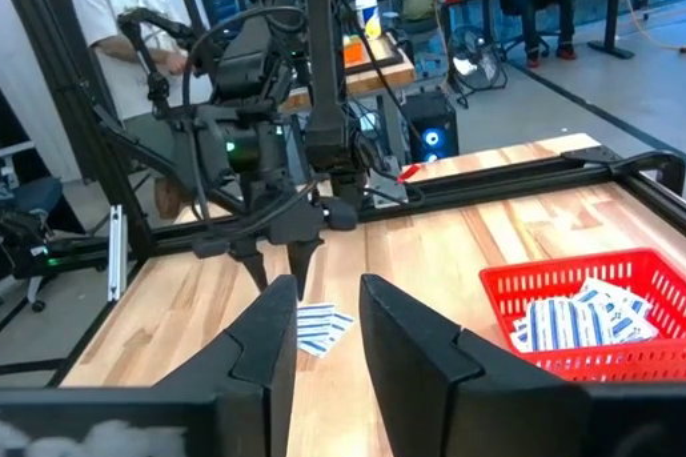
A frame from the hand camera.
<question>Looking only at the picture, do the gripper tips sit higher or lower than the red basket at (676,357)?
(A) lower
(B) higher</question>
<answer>B</answer>
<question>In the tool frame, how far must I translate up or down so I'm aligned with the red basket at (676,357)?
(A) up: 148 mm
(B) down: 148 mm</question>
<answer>B</answer>
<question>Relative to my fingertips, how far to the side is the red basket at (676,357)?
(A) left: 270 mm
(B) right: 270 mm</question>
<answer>B</answer>
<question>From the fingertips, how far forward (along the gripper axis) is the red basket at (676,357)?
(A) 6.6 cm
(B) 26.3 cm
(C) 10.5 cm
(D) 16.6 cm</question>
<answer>D</answer>
